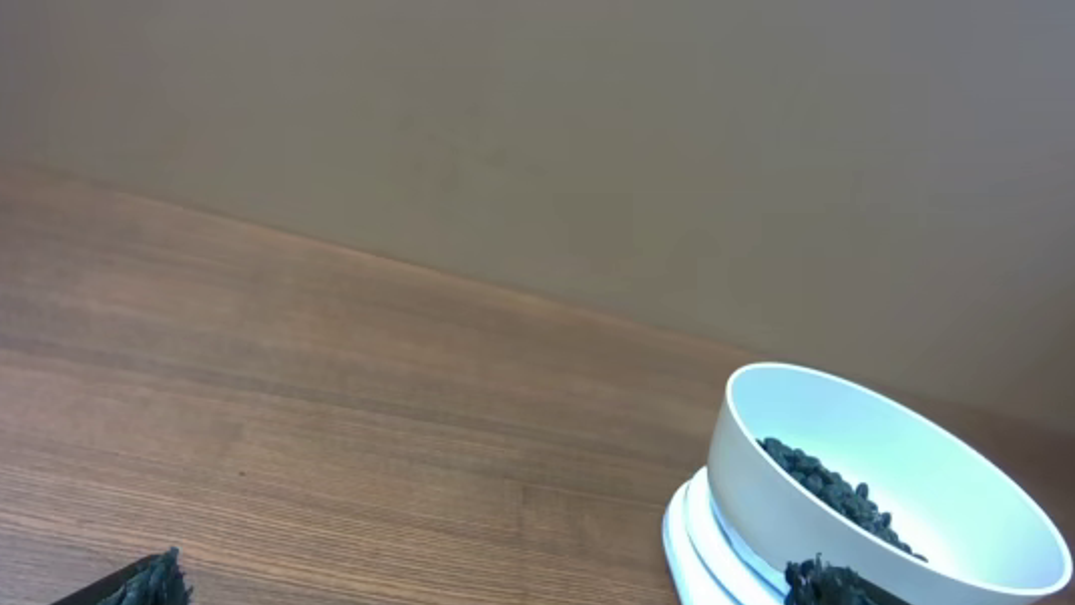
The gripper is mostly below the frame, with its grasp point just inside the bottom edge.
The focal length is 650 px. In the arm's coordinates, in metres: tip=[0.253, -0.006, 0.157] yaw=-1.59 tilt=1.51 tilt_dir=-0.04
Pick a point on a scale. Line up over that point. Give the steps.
Scale: pixel (730, 583)
Spot straight below the gripper: below the image
Offset right in the image ≈ 0.153 m
Offset up in the image ≈ 0.157 m
Image right, in the arm's axes = (cos(yaw), sin(yaw)) = (cos(-1.59), sin(-1.59)) = (-0.019, -1.000)
Image up, in the arm's axes = (-sin(yaw), cos(yaw)) = (1.000, -0.019)
Move = offset right * image right + offset up * image up = 0.153 * (-0.019, -1.000) + 0.157 * (1.000, -0.019) = (0.154, -0.156) m
Target = tip + move = (0.253, -0.006) + (0.154, -0.156) = (0.407, -0.162) m
Distance to move = sqrt(0.154^2 + (-0.156)^2) = 0.219 m
Lined up already (within 0.02 m)? 0.219 >= 0.02, so no
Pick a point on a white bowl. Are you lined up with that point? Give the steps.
White bowl: pixel (971, 521)
Spot straight below the gripper: below the image
Offset right in the image ≈ 0.292 m
Offset up in the image ≈ 0.198 m
Image right, in the arm's axes = (cos(yaw), sin(yaw)) = (cos(-1.59), sin(-1.59)) = (-0.019, -1.000)
Image up, in the arm's axes = (-sin(yaw), cos(yaw)) = (1.000, -0.019)
Move = offset right * image right + offset up * image up = 0.292 * (-0.019, -1.000) + 0.198 * (1.000, -0.019) = (0.192, -0.296) m
Target = tip + move = (0.253, -0.006) + (0.192, -0.296) = (0.445, -0.302) m
Distance to move = sqrt(0.192^2 + (-0.296)^2) = 0.353 m
Lined up (within 0.02 m)? 0.353 >= 0.02, so no
